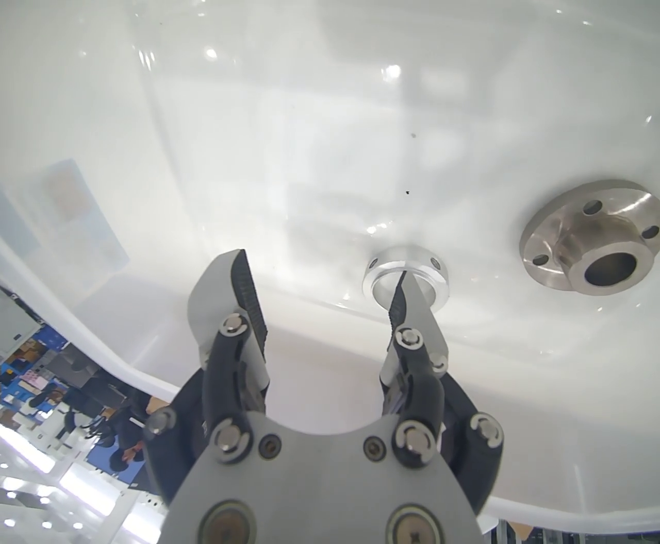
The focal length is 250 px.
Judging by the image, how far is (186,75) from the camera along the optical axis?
0.11m

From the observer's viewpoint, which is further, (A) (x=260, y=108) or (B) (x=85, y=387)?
(B) (x=85, y=387)

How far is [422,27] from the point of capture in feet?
0.26

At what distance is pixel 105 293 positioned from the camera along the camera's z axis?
0.425ft

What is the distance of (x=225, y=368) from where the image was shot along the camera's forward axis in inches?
2.93

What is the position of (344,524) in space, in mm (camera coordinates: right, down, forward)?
(5, 50, 47)

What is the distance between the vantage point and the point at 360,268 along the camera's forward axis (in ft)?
0.53

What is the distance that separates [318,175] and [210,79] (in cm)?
6.7

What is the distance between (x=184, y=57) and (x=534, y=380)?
302 mm

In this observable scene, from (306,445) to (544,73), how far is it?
13.7cm

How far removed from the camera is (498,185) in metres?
0.10

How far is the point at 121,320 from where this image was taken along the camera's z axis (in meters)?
0.14

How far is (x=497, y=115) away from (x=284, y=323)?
21.0cm

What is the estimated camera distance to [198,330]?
86 millimetres

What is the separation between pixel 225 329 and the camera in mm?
84

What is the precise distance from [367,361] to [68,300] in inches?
8.49

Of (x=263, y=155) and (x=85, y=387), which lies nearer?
(x=263, y=155)

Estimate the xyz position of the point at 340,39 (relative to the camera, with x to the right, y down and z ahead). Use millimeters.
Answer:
(7, -88, 87)

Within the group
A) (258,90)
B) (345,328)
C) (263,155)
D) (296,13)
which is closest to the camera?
(296,13)

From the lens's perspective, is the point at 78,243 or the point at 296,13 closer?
the point at 296,13

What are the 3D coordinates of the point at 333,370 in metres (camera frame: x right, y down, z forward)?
(0.010, 0.086, 0.223)

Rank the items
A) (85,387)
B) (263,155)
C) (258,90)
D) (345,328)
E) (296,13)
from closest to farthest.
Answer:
(296,13)
(258,90)
(263,155)
(345,328)
(85,387)

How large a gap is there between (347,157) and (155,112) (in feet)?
0.36
